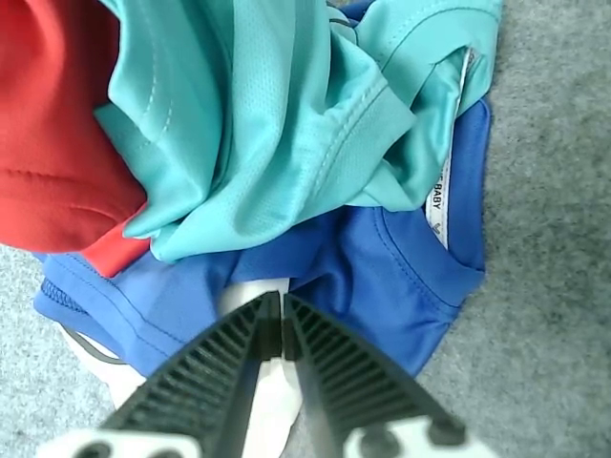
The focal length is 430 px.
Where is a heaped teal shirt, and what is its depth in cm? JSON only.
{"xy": [258, 116], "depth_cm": 14.1}
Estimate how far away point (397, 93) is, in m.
0.20
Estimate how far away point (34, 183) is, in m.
0.12
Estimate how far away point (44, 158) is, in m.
0.12
